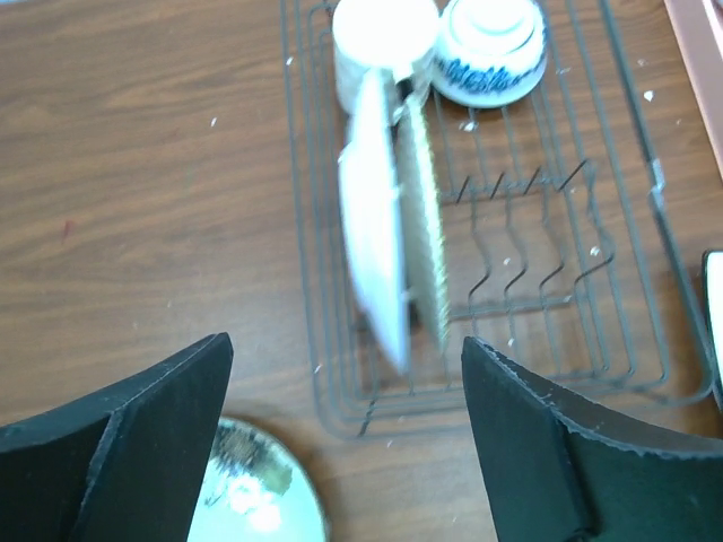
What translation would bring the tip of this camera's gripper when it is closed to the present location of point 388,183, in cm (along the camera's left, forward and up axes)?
(-1.8, 6.6, 6.9)

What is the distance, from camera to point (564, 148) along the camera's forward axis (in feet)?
1.409

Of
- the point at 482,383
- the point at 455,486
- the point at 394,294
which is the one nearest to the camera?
the point at 482,383

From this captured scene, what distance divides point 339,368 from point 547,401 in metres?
0.311

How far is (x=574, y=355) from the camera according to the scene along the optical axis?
1.258ft

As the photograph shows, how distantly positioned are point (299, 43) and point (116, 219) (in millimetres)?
264

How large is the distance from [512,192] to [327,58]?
0.241m

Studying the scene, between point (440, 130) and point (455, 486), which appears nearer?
point (455, 486)

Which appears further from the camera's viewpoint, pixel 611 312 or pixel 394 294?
pixel 611 312

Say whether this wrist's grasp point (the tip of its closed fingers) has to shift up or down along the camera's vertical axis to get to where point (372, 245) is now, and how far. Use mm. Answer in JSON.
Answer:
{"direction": "up", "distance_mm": 39}

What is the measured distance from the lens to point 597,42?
45.6cm

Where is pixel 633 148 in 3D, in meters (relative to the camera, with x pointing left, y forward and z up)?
(-0.259, 0.426, 0.123)

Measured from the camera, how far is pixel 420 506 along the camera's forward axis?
0.360 meters

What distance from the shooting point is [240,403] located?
1.265 feet

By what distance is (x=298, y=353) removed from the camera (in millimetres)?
394

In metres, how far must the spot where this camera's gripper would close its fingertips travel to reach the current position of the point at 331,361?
0.250

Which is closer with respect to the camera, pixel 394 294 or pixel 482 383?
pixel 482 383

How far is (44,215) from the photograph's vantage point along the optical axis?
0.436 m

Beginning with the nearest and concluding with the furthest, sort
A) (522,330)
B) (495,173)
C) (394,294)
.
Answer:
(394,294) → (522,330) → (495,173)

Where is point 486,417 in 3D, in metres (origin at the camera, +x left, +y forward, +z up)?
(-0.032, 0.119, -0.039)

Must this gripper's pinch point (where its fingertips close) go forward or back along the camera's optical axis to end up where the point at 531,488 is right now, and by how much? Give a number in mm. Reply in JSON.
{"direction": "back", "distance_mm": 60}

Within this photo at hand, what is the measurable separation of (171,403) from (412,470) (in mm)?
308

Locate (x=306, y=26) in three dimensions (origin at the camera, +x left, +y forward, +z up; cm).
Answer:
(6.8, 47.6, 27.0)

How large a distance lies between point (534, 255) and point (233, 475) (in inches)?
12.66

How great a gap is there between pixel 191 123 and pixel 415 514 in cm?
42.8

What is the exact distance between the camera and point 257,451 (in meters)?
0.346

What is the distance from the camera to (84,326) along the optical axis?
1.337 feet
